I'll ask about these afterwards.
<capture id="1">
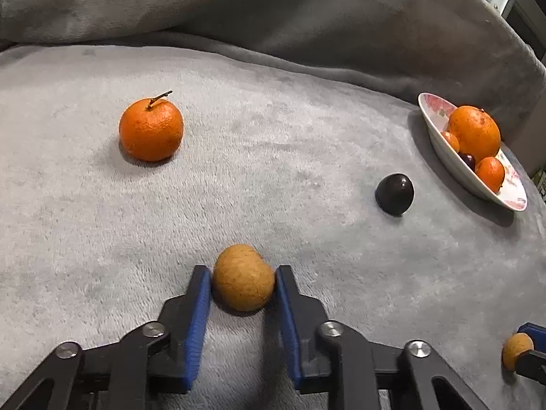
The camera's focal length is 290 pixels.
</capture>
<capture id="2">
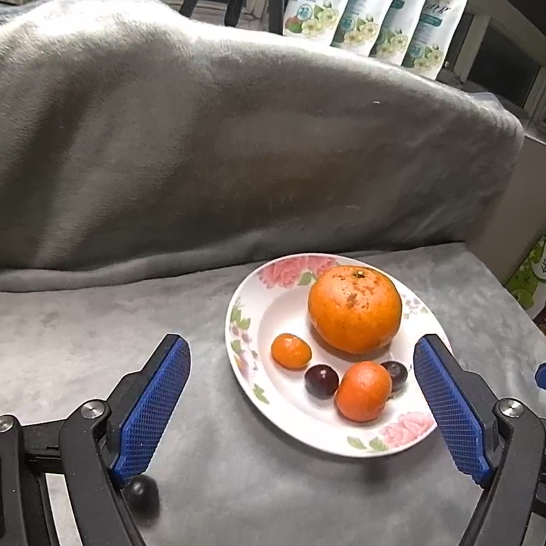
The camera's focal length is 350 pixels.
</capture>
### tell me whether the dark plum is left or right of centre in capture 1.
Right

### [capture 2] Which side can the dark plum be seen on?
Left

